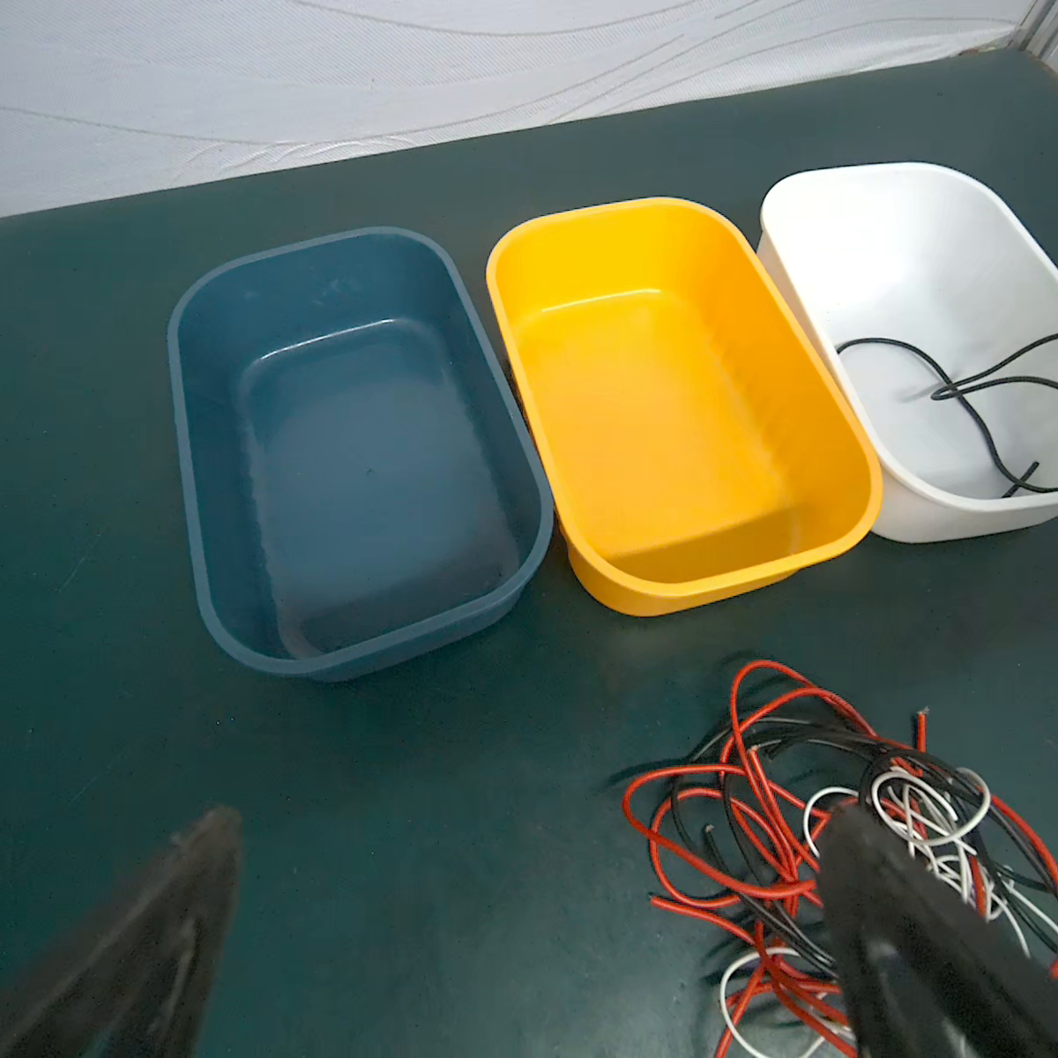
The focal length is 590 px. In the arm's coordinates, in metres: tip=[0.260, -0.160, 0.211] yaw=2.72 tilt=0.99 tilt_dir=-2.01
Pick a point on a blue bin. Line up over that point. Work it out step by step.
Blue bin: at (366, 655)
Going straight down, the gripper lands at: (517, 865)
Gap right in the picture ≈ -0.064 m
Gap up in the picture ≈ 0.071 m
Picture right, in the arm's axes = (cos(yaw), sin(yaw)) = (cos(2.72), sin(2.72)) = (-0.912, 0.409)
Picture up, in the arm's axes = (-sin(yaw), cos(yaw)) = (-0.409, -0.912)
Move = gap right × picture right + gap up × picture up = -0.064 × (-0.912, 0.409) + 0.071 × (-0.409, -0.912) = (0.029, -0.091) m
Target = tip + move = (0.260, -0.160) + (0.029, -0.091) = (0.289, -0.251) m
Distance to move = √(0.029² + (-0.091)²) = 0.096 m
Lined up before moving (within 0.02 m)? 0.096 ≥ 0.02, so no
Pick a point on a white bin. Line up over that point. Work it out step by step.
White bin: at (971, 526)
Going straight down, the gripper lands at: (517, 865)
Gap right in the picture ≈ 0.241 m
Gap up in the picture ≈ 0.145 m
Picture right, in the arm's axes = (cos(yaw), sin(yaw)) = (cos(2.72), sin(2.72)) = (-0.912, 0.409)
Picture up, in the arm's axes = (-sin(yaw), cos(yaw)) = (-0.409, -0.912)
Move = gap right × picture right + gap up × picture up = 0.241 × (-0.912, 0.409) + 0.145 × (-0.409, -0.912) = (-0.279, -0.034) m
Target = tip + move = (0.260, -0.160) + (-0.279, -0.034) = (-0.019, -0.194) m
Distance to move = √((-0.279)² + (-0.034)²) = 0.281 m
Lined up before moving (within 0.02 m)? 0.281 ≥ 0.02, so no
